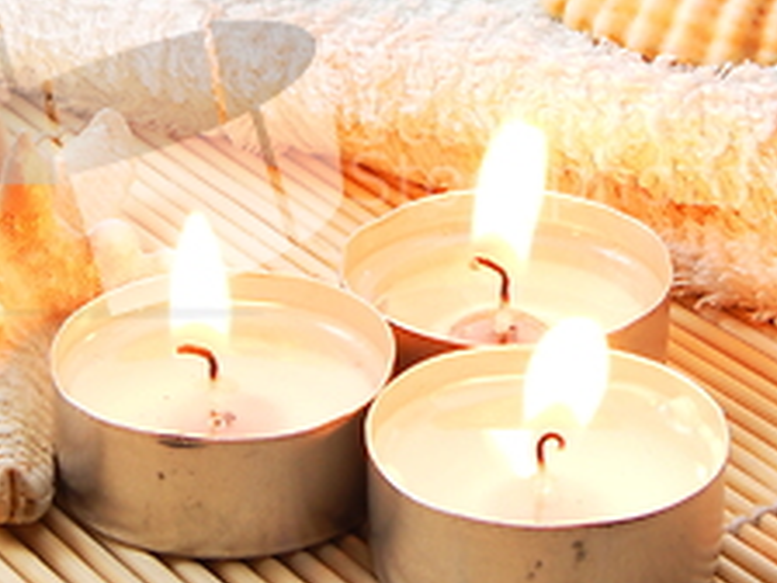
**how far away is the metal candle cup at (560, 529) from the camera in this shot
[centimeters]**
28.9 cm

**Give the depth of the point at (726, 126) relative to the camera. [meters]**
0.354 m

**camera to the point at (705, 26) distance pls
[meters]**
0.365 m

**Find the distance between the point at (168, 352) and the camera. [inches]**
12.6 in

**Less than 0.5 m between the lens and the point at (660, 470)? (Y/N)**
Y

